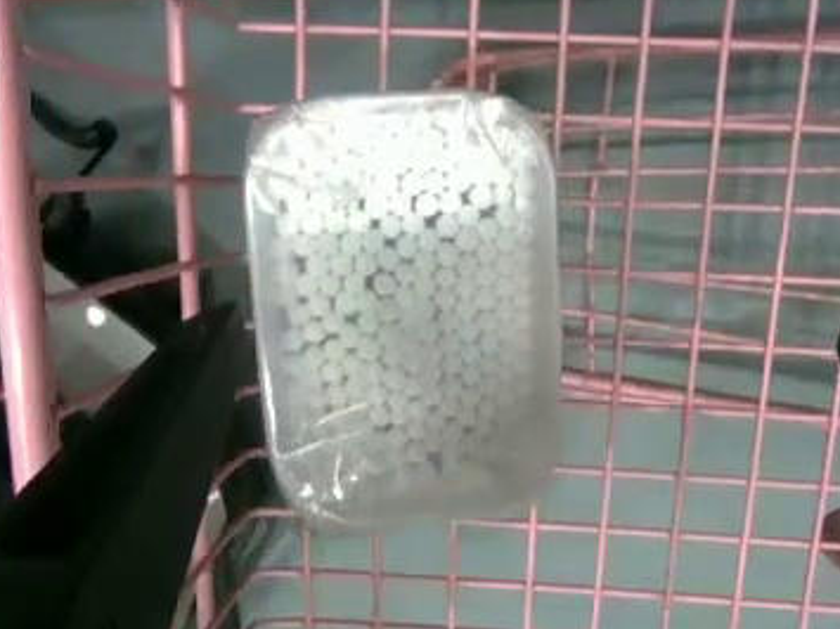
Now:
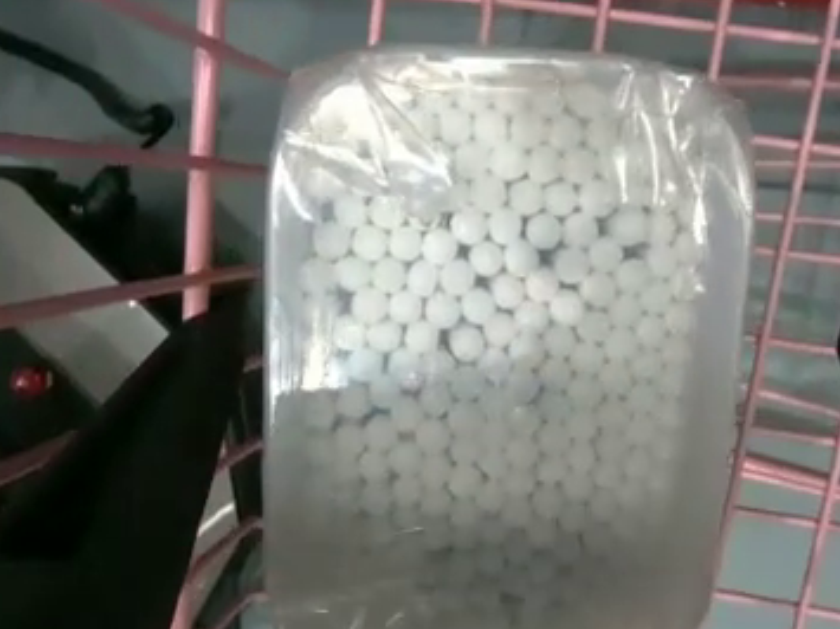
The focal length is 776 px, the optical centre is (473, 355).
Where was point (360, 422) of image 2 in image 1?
[320, 344]
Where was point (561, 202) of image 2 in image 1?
[436, 184]
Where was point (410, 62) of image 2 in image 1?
[325, 107]
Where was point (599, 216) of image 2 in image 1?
[462, 191]
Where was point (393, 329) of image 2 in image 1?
[335, 280]
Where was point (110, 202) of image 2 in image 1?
[66, 217]
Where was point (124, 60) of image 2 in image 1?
[60, 78]
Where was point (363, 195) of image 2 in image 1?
[304, 193]
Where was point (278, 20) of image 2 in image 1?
[206, 27]
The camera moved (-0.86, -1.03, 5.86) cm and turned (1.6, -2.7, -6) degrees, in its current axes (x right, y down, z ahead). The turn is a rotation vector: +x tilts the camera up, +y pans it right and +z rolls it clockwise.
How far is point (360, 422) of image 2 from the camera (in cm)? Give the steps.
Same point in image 1: (320, 344)
Lens distortion: small
Without the rotation = (320, 344) rotated by (-1.6, 2.7, 6) degrees = (358, 352)
Disparity in y = 352 − 422 = -70 px
Pixels from centre = 352 − 355 = -3 px
Depth = (focal length × move down − pixels from centre × move ahead) ÷ disparity = (776 × (-1.03) − (-3) × 5.86) ÷ (-70) = (-799.28 − (-17.58)) ÷ (-70) = -781.7 ÷ (-70) = 11.2 cm
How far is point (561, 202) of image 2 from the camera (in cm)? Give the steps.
Same point in image 1: (436, 184)
Lens distortion: small
Without the rotation = (436, 184) rotated by (-1.6, 2.7, 6) degrees = (489, 206)
Disparity in x = 489 − 561 = -72 px
Pixels from centre = 489 − 473 = 16 px
Depth = (focal length × move right − pixels from centre × move ahead) ÷ disparity = (776 × (-0.86) − 16 × 5.86) ÷ (-72) = (-667.36 − 93.76) ÷ (-72) = -761.12 ÷ (-72) = 10.6 cm
